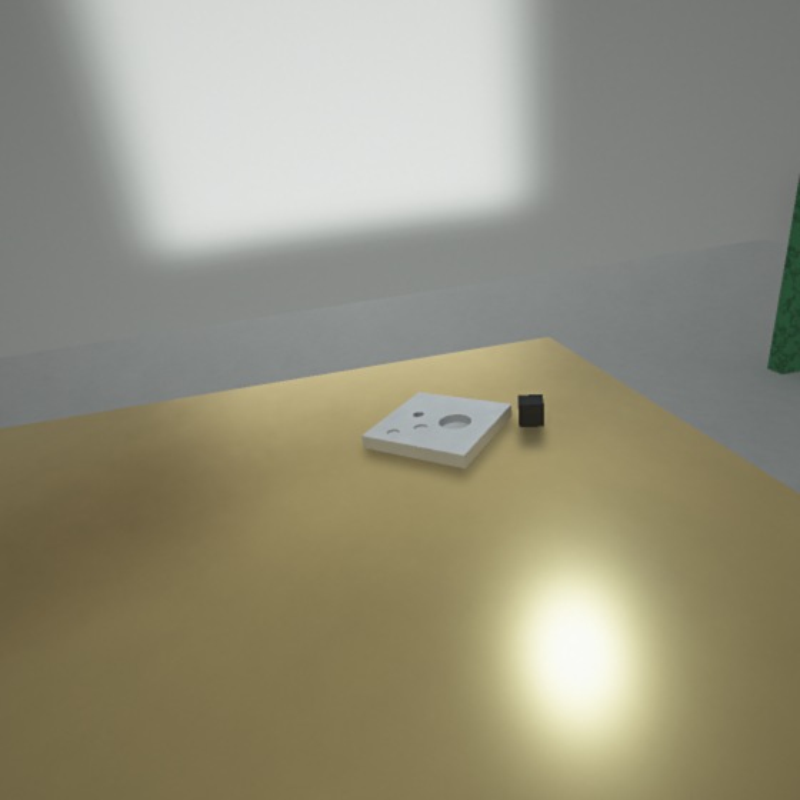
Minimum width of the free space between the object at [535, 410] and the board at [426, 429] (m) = 0.009 m
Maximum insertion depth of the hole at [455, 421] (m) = 0.011 m
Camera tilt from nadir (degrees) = 67 degrees
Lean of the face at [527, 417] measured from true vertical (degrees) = 0 degrees
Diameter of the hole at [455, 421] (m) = 0.042 m
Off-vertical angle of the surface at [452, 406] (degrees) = 90 degrees
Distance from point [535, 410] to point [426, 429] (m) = 0.136 m
